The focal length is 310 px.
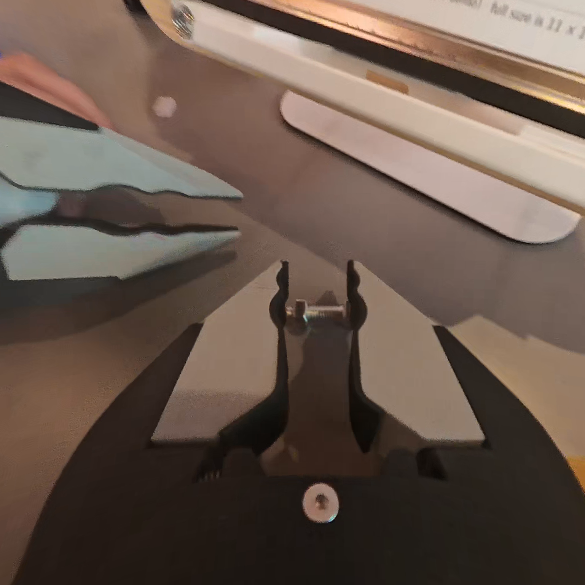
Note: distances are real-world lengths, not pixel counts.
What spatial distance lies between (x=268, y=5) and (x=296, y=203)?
101mm

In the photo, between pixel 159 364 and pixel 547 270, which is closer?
pixel 159 364

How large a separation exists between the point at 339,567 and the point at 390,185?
20.7 cm

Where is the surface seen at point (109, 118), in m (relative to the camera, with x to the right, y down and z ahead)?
(-0.151, -0.147, 0.273)

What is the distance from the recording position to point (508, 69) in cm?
9.4

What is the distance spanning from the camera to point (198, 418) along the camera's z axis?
69 mm

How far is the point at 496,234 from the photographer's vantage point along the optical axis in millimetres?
179

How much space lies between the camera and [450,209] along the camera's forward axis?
191 millimetres

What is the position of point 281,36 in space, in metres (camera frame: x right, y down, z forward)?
(-0.004, -0.106, 0.127)

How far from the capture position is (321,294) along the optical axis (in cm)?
18.2

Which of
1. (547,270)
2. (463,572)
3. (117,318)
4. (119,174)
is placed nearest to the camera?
(463,572)

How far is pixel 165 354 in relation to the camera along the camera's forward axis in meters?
0.086

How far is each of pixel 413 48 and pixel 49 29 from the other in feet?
1.393

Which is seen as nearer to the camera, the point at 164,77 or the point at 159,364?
the point at 159,364

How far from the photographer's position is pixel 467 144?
0.097 m

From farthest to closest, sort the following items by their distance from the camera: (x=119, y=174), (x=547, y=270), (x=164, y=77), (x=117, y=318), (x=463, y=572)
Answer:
1. (x=164, y=77)
2. (x=117, y=318)
3. (x=547, y=270)
4. (x=119, y=174)
5. (x=463, y=572)

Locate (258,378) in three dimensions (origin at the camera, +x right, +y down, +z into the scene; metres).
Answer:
(-0.008, 0.021, 0.078)

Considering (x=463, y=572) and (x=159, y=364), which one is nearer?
(x=463, y=572)

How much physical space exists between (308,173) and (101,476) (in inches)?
8.08

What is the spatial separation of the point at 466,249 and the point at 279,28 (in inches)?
5.84

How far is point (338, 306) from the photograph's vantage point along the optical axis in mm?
172

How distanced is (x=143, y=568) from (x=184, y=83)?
0.332 m

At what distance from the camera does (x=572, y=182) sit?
85 mm
